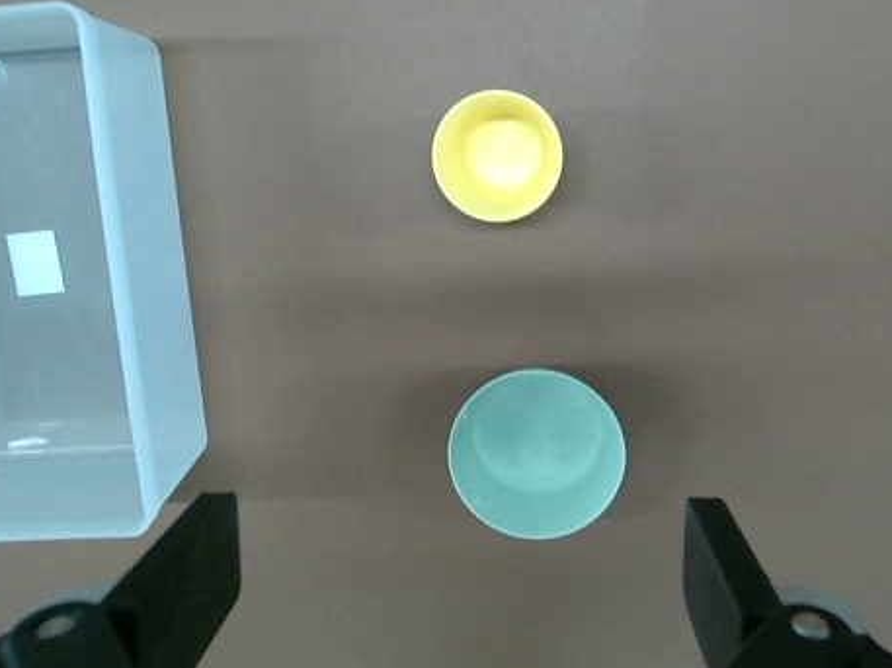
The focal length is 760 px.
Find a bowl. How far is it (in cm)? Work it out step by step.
Pixel: (535, 454)
Edge pixels: (447, 455), (627, 455)
Size in the image = 627 − 447 = 180 px
Physical size ≈ 12.3 cm
Depth = focal length × physical size ÷ size in the image = 760 × 12.3 ÷ 180 = 51.9 cm
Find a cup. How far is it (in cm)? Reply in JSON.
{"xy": [498, 157], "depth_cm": 51.4}
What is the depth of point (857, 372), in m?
0.538
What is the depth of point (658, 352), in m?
0.544
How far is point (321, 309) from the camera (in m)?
0.547
